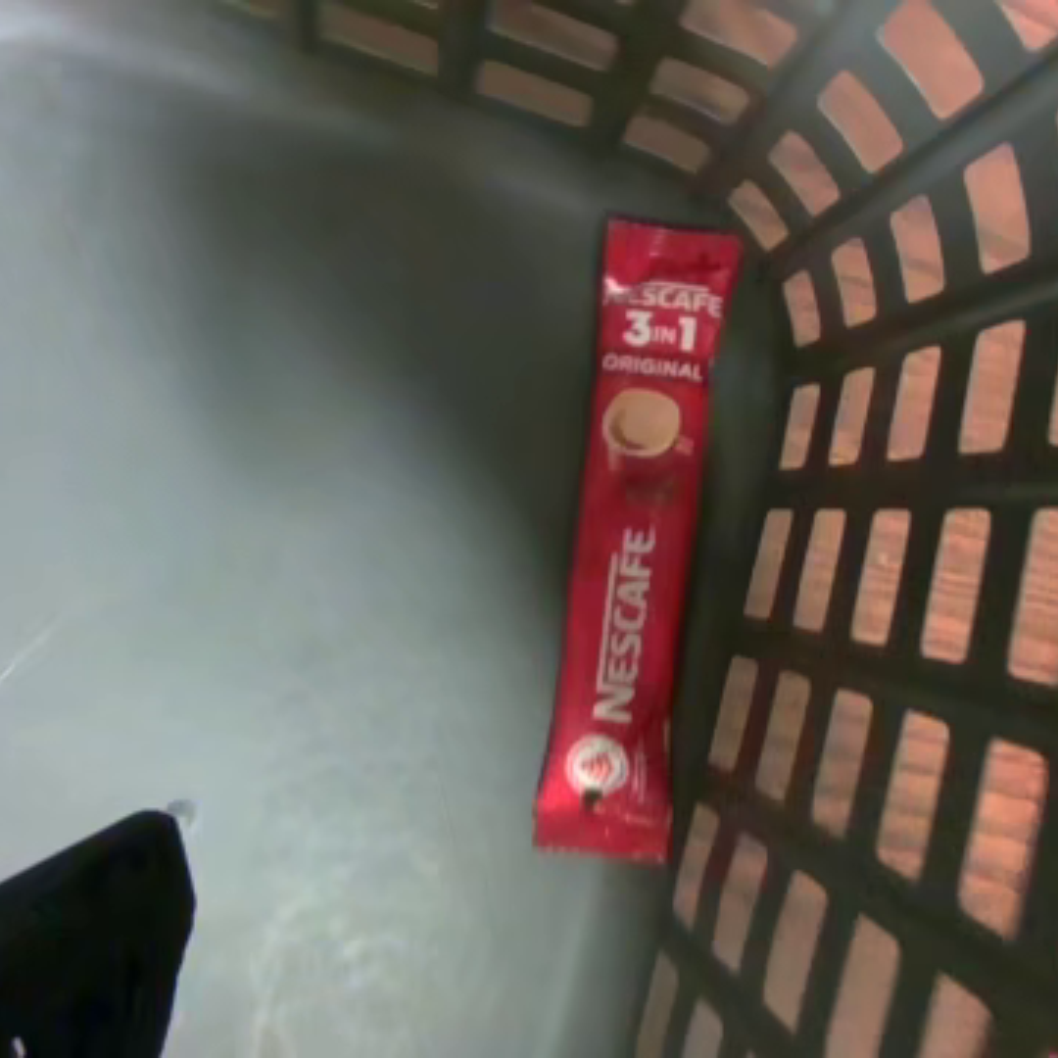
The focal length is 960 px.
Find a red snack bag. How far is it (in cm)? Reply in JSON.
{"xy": [668, 274], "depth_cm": 23.6}
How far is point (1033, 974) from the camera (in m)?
0.128
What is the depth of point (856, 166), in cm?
19.5
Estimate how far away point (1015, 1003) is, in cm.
12.9
